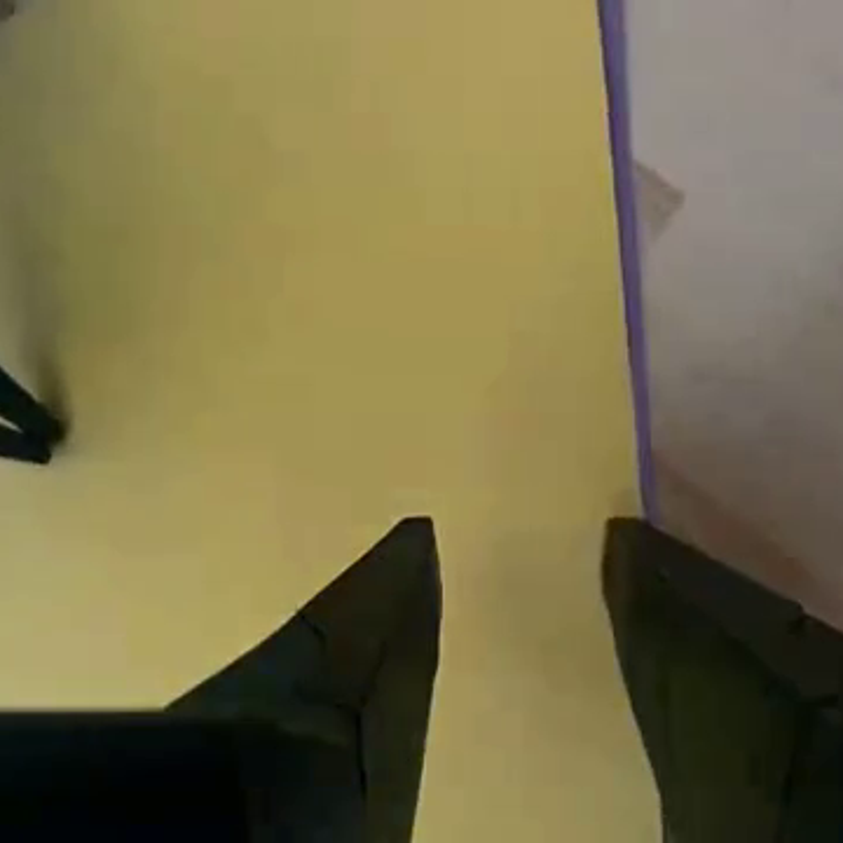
For the fingertips to be even with the yellow sheet located at [247, 207], the arm must advance 0.052 m.
Relative to where the jaws point in the wrist view, the yellow sheet located at [247, 207] is 0.044 m up.
The arm's lateral step to align the jaws with the yellow sheet located at [247, 207] is 0.052 m left.
